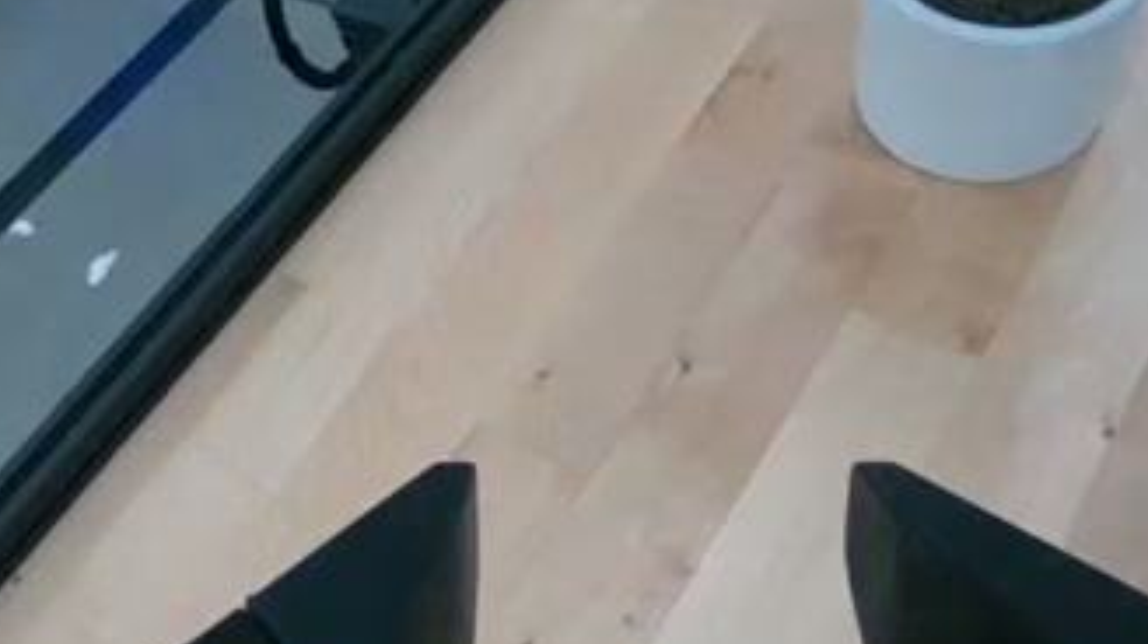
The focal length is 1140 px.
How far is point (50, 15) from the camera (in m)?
2.03
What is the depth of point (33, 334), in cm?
166.2
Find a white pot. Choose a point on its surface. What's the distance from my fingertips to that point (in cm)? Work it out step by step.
Where the fingertips would meet: at (674, 524), depth ≈ 11.0 cm
White pot: at (985, 99), depth ≈ 38.1 cm
Ahead = object depth - fingertip depth = 38.1 - 11.0 = 27.1 cm
Right of the fingertips ≈ 13.0 cm
Down from the fingertips ≈ -9.6 cm
Total distance = sqrt(ahead^2 + right^2 + down^2) = sqrt(27.1^2 + 13.0^2 + (-9.6)^2) = 31.6 cm
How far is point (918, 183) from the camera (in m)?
0.42
